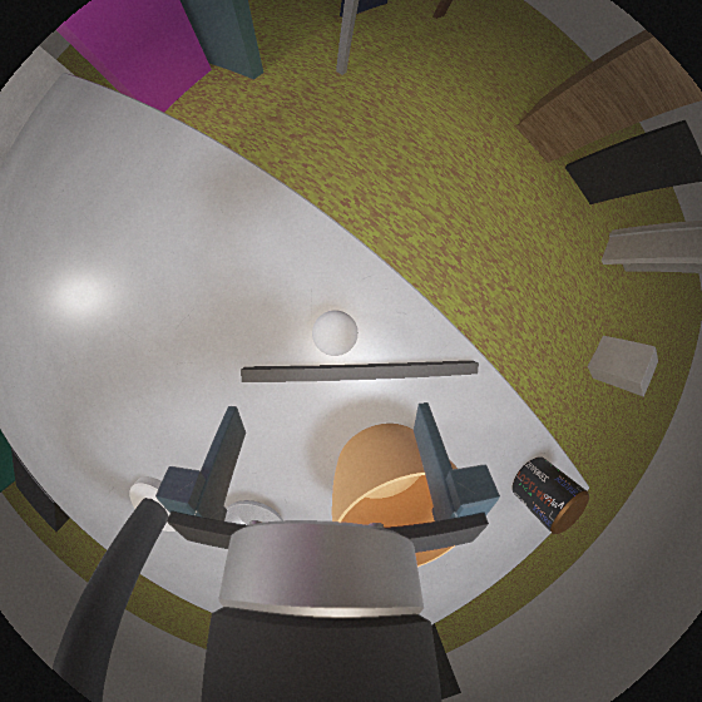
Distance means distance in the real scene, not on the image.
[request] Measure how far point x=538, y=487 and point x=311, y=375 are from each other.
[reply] 0.34 m.
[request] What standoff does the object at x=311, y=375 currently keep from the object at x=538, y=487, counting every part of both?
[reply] 0.20 m.
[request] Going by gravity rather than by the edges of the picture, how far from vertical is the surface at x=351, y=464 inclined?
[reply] 5 deg.
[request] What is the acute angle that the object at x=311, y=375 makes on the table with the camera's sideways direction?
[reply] 0 deg.
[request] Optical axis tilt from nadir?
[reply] 12 deg.
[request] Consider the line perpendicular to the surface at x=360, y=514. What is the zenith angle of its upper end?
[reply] 82 deg.
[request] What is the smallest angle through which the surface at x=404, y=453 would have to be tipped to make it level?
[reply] 87 deg.
